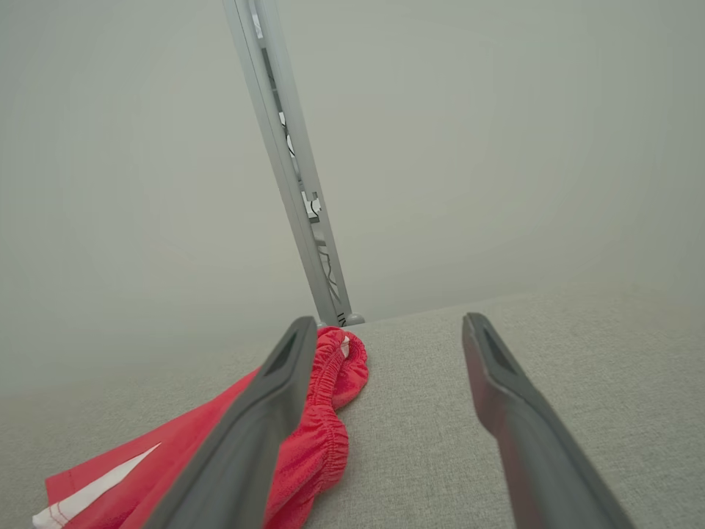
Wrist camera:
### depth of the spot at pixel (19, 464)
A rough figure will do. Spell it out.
three hundred thirteen millimetres

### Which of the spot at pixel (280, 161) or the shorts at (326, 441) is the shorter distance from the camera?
the shorts at (326, 441)

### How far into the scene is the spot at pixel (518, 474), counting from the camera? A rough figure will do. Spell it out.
sixty-one millimetres

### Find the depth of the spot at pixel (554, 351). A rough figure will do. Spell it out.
three hundred fourteen millimetres

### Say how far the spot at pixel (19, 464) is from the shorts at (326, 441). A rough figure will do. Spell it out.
two hundred ninety-eight millimetres

